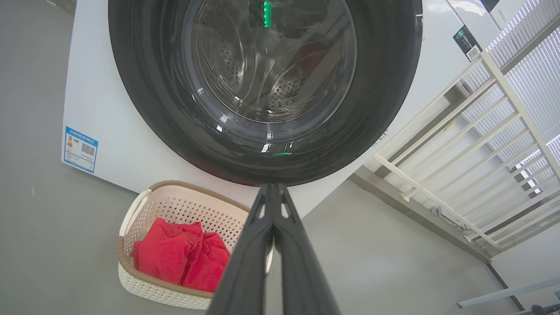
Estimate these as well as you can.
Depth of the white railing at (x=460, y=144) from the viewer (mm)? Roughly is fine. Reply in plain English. 1503 millimeters, roughly.
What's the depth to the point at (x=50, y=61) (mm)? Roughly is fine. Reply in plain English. Around 661 millimeters.
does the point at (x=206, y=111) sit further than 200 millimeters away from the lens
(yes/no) Yes
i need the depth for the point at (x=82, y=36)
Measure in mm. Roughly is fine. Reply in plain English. Around 328 millimeters.
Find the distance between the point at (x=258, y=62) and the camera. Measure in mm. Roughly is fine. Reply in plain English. Around 407 millimeters.
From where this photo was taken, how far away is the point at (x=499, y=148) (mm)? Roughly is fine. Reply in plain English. I'd say 1478 millimeters.
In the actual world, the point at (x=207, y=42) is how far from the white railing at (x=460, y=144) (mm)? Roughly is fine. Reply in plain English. I get 1836 millimeters.
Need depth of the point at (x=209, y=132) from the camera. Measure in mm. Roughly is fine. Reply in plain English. The camera is 422 millimeters from the point at (x=209, y=132).
